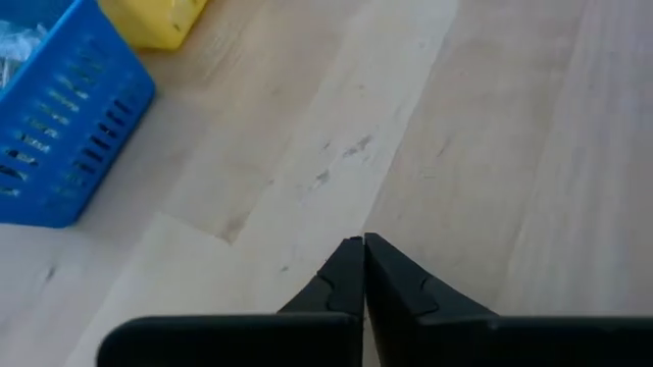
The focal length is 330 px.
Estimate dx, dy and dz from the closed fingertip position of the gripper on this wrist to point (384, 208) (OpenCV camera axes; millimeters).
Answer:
(11, -11, 15)

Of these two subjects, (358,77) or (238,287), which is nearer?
(238,287)

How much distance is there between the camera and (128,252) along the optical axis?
15.4 cm

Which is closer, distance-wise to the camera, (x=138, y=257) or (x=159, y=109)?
(x=138, y=257)

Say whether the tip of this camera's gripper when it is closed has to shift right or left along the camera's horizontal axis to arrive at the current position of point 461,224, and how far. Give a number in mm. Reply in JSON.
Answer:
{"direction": "right", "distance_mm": 36}

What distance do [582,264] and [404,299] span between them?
0.231 feet

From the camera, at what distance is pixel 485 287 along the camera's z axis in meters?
0.10

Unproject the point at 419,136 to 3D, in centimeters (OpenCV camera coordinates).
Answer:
(3.6, -2.1, 13.2)

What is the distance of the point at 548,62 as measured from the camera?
128mm

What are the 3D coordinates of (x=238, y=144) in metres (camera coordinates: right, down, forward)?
(-0.044, -0.021, 0.160)

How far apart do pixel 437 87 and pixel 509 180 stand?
5.0 cm

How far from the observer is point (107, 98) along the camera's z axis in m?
0.17

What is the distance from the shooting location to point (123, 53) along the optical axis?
0.17 metres

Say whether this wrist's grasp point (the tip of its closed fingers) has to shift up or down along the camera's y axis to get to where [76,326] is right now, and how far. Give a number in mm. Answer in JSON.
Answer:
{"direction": "down", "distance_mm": 43}

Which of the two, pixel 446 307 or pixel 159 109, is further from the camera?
pixel 159 109

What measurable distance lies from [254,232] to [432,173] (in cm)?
7.5

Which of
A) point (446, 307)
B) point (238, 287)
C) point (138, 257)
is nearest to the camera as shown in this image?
point (446, 307)

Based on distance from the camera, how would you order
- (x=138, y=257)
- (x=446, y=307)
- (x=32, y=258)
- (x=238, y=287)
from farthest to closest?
(x=32, y=258)
(x=138, y=257)
(x=238, y=287)
(x=446, y=307)

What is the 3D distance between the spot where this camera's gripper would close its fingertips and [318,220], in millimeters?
26

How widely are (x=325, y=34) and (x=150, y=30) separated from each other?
0.10 m

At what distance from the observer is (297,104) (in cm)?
15.8

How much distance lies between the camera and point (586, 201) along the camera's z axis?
105 millimetres

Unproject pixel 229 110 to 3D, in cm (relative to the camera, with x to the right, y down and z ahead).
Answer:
(-5.2, -4.0, 17.1)

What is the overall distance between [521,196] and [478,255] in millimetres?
26

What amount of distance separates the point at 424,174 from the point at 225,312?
0.305ft

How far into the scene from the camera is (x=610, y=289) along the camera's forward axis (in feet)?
0.31

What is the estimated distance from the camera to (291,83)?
16.5 centimetres
